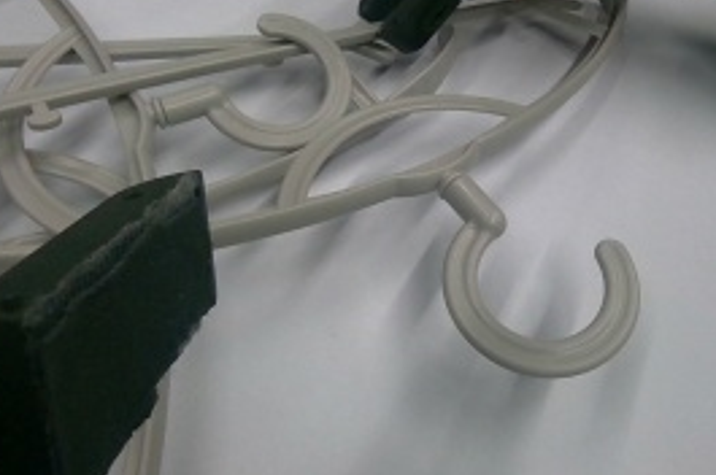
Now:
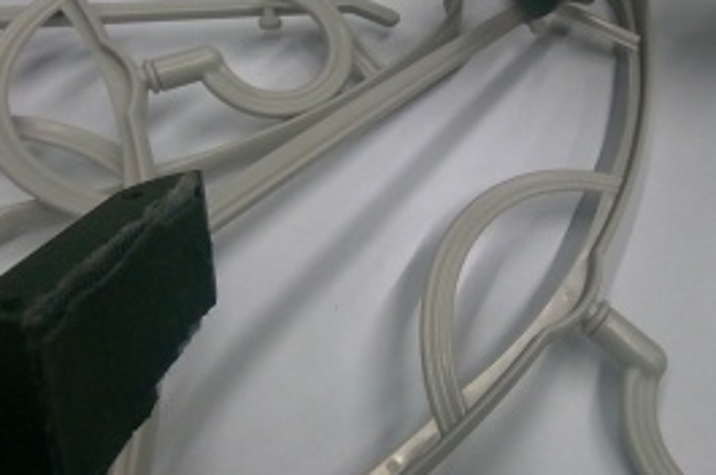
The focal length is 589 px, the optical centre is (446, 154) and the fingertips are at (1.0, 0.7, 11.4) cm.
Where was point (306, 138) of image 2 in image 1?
[308, 167]
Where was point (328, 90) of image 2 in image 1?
[327, 123]
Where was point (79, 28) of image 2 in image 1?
[90, 65]
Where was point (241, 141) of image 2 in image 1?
[245, 174]
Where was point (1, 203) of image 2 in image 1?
[14, 234]
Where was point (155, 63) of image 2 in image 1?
[162, 99]
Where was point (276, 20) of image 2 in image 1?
[278, 57]
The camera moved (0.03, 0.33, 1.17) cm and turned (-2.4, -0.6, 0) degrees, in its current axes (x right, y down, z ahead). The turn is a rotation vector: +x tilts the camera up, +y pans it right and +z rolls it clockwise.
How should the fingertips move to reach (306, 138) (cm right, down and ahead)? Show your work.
Match in image 1: (308, 167)
Lens distortion: small
With the camera's turn undone = (308, 167) rotated by (2.4, 0.6, 0) degrees = (314, 142)
Disparity in x = 314 - 306 = 8 px, too small to triangulate
Depth ~ 23.7 cm
Right of the camera = (x - centre x) * depth / focal length = (306 - 446) * 23.7 / 589 = -5.6 cm
Down from the camera = (y - centre y) * depth / focal length = (138 - 154) * 23.7 / 589 = -0.6 cm
Offset = (right, down, depth) - fingertips = (-5.6, -0.6, 23.7) - (1.0, 0.7, 11.4) = (-6.6, -1.3, 12.3) cm
Would the fingertips close on that exact spot? no
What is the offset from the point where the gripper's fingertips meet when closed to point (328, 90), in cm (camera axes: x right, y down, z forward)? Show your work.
Match in image 1: (327, 123)
Lens distortion: small
With the camera's turn undone = (327, 123) rotated by (2.4, 0.6, 0) degrees = (333, 98)
Disparity in y = 98 - 90 = 8 px, too small to triangulate
Depth ~ 25.6 cm
Right of the camera = (x - centre x) * depth / focal length = (328 - 446) * 25.6 / 589 = -5.1 cm
Down from the camera = (y - centre y) * depth / focal length = (90 - 154) * 25.6 / 589 = -2.8 cm
Offset = (right, down, depth) - fingertips = (-5.1, -2.8, 25.6) - (1.0, 0.7, 11.4) = (-6.1, -3.5, 14.2) cm
Would the fingertips close on that exact spot? no
